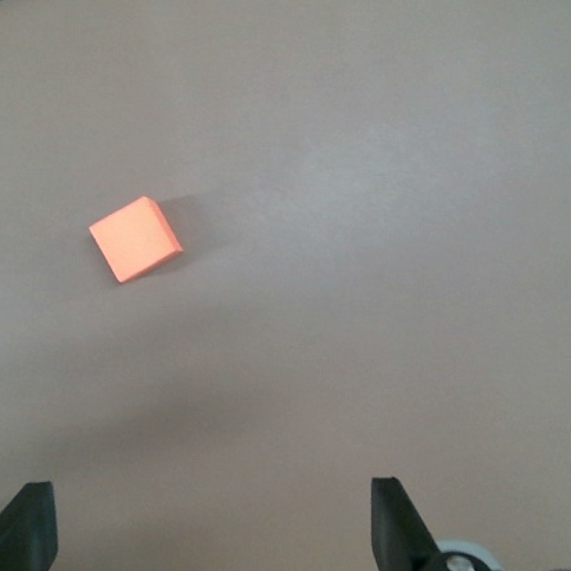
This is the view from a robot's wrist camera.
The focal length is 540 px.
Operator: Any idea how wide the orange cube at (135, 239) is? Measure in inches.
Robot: about 2.7 inches
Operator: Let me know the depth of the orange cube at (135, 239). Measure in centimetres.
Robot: about 50.6 centimetres
